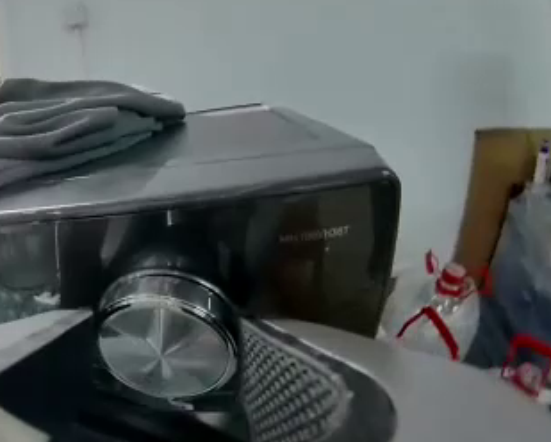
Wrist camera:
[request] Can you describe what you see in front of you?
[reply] I see a dark appliance with a round silver knob and a folded grey cloth on top, with clear plastic bottles with red caps and a brown board against a pale wall behind it.
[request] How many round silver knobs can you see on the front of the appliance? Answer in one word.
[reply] One
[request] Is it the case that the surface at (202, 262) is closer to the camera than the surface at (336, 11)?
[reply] Yes
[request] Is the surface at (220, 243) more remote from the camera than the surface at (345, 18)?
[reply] No
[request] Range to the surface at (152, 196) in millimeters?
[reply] About 98 mm
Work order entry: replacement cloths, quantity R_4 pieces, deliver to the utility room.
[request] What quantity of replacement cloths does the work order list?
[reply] R_4 pieces
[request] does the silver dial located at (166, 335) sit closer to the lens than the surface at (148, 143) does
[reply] Yes
